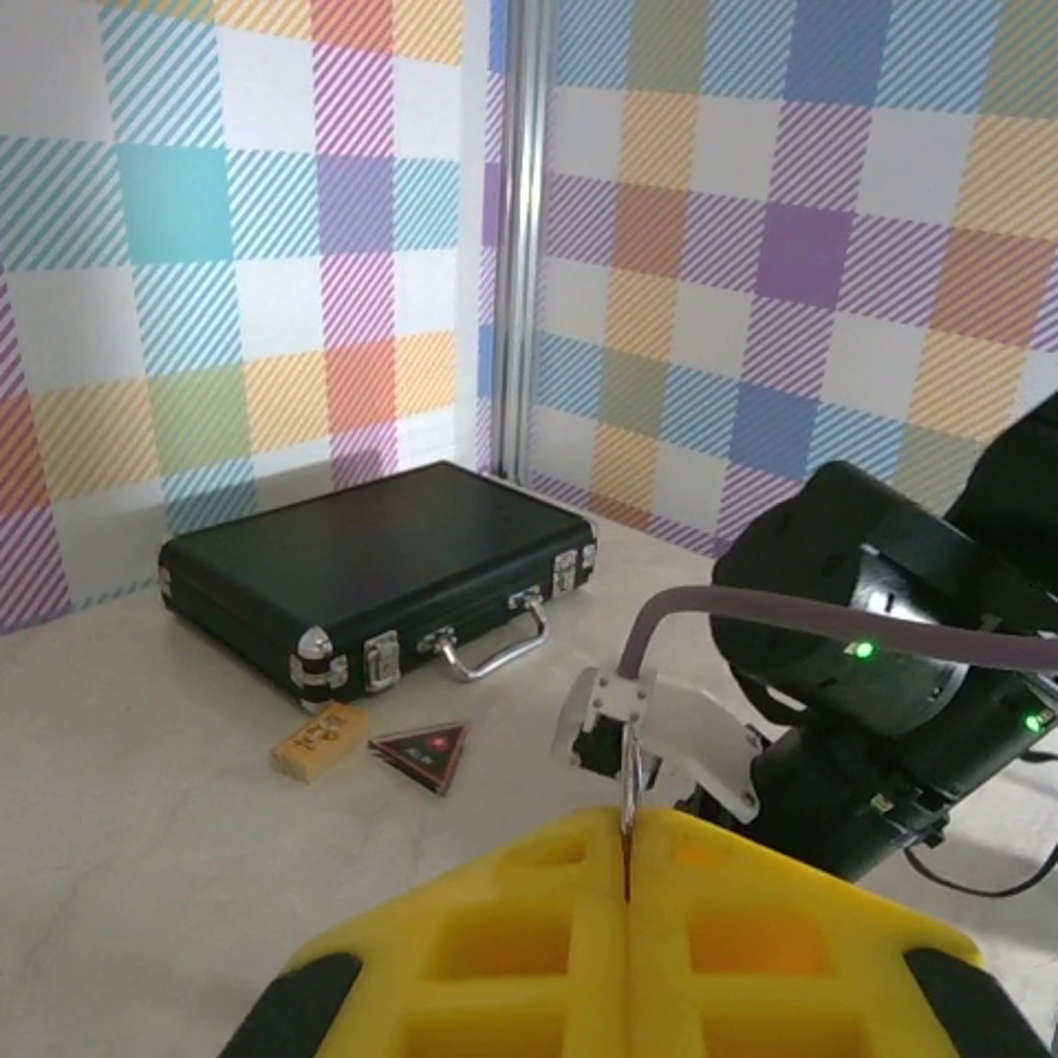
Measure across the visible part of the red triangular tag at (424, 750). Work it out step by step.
Physical size ≈ 5.2 cm
Edges: (382, 737), (456, 760)
Apparent size = √((456 − 382)² + (760 − 737)²) = 77 px
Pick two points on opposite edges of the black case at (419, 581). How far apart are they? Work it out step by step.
Physical size ≈ 30.9 cm
Edges: (218, 638), (593, 532)
Apparent size = √((593 − 218)² + (638 − 532)²) = 390 px
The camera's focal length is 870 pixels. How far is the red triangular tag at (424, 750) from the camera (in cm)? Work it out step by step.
Depth = focal length × physical size / apparent size = 870 × 5.2 / 77 = 58.8 cm
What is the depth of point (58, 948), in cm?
40.8
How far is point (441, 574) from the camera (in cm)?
64.8
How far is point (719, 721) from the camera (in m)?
0.33
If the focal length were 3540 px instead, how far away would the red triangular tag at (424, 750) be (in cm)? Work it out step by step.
Depth = focal length × physical size / apparent size = 3540 × 5.2 / 77 = 239.1 cm
